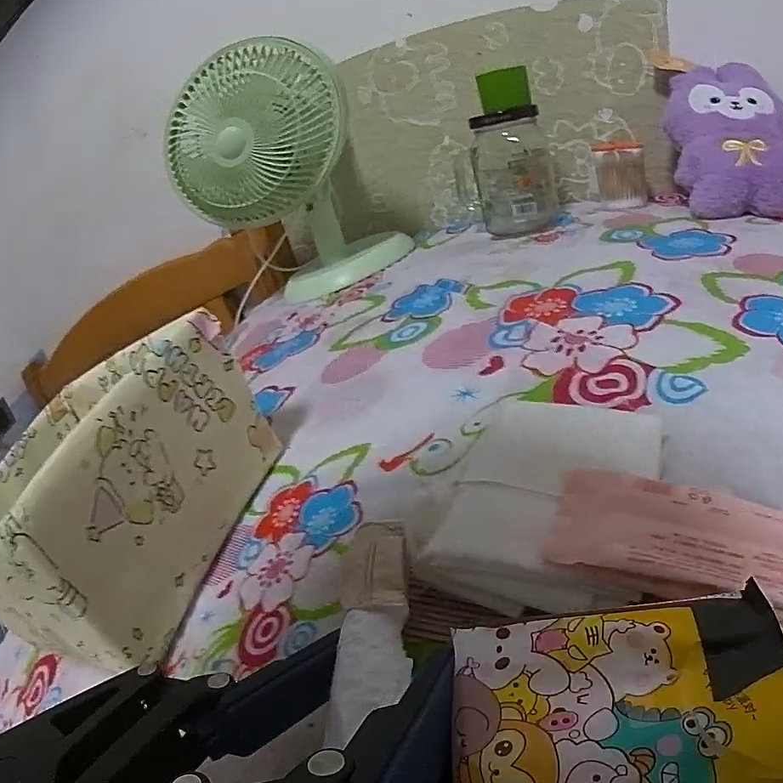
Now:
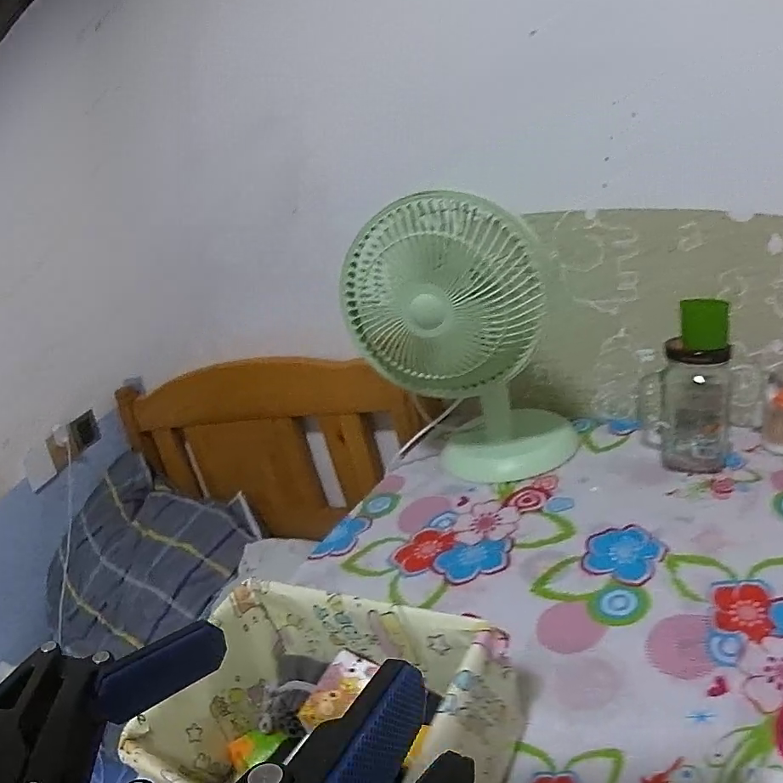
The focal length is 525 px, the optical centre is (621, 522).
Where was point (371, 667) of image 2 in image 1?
[117, 393]
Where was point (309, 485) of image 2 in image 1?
hidden
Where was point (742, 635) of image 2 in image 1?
[533, 322]
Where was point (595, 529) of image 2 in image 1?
[405, 292]
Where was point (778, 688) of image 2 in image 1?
[566, 353]
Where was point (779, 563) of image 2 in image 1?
[594, 270]
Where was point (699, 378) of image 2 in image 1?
[505, 138]
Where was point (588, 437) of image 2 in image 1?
[424, 241]
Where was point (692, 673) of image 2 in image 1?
[466, 362]
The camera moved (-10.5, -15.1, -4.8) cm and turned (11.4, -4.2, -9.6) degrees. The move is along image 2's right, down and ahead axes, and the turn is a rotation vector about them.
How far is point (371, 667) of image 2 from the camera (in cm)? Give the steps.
Match in image 1: (117, 393)
Lens distortion: too large to triangulate
Depth ~ 25.2 cm
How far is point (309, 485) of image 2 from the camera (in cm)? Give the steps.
Match in image 1: hidden, so can't triangulate
Depth ~ 84.5 cm
